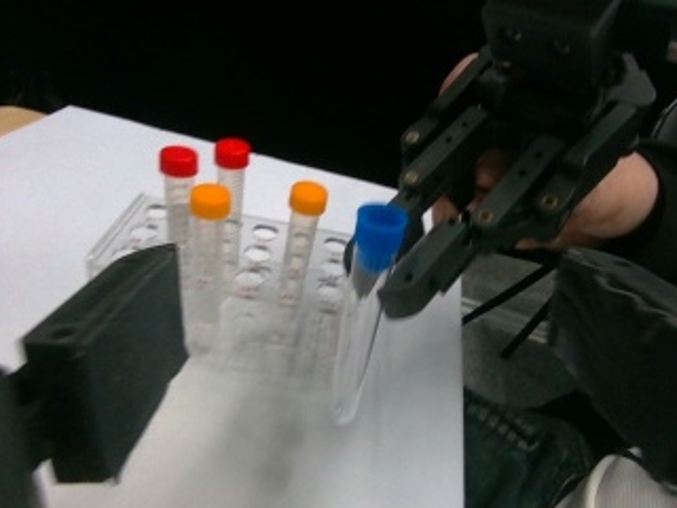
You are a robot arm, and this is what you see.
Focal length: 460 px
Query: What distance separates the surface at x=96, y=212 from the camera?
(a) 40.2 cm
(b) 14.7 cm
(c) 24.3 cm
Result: (a)
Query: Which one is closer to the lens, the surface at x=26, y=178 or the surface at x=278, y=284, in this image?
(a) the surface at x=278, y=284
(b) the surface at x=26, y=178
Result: (a)
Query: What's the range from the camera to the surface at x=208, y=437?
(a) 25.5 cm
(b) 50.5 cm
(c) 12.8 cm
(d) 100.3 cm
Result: (a)
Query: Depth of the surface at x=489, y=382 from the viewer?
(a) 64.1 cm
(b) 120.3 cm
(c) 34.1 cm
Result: (b)
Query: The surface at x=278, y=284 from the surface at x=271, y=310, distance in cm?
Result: 1.5 cm
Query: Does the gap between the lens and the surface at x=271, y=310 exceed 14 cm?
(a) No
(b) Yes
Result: (b)
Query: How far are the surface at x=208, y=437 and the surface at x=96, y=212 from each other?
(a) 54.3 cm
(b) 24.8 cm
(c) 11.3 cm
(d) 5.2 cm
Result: (b)
